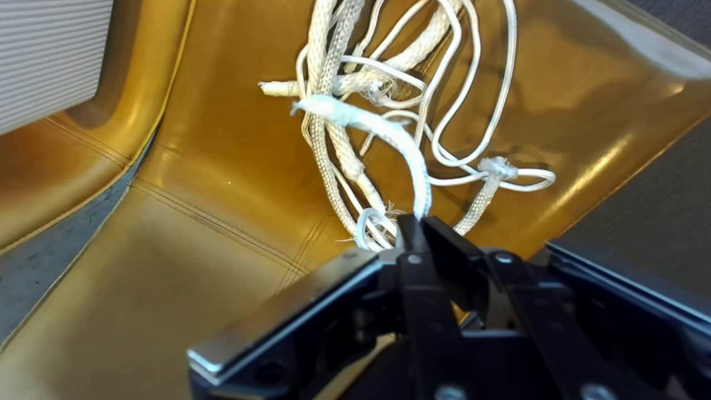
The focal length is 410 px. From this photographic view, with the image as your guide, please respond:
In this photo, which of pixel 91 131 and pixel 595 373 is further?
pixel 91 131

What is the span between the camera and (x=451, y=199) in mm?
436

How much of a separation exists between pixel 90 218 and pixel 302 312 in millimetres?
420

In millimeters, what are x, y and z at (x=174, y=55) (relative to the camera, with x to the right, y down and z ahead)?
(-184, -148, 417)

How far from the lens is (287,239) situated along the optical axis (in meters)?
0.485

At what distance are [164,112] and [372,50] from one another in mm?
238

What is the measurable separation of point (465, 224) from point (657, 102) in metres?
0.200

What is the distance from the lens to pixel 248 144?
447 millimetres

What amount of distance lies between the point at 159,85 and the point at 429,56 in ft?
0.921

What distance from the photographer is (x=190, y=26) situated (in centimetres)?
40.1

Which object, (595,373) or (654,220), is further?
(654,220)

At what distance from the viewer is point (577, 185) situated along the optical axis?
15.80 inches

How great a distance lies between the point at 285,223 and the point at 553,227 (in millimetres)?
295

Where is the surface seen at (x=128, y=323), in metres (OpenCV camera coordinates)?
(-0.207, 0.113, 0.374)

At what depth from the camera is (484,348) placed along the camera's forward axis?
3.55 inches

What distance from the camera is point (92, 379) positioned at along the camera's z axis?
0.333 m

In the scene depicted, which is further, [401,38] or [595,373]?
[401,38]

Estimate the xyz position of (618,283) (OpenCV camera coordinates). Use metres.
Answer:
(0.074, 0.023, 0.114)

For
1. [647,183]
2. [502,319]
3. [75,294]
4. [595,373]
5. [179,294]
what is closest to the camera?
[595,373]

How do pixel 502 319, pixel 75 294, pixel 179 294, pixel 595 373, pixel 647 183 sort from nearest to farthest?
pixel 595 373 < pixel 502 319 < pixel 75 294 < pixel 179 294 < pixel 647 183

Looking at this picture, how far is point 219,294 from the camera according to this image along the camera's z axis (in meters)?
0.440

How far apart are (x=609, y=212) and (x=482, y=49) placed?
110.9cm

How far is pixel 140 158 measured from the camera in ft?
1.505
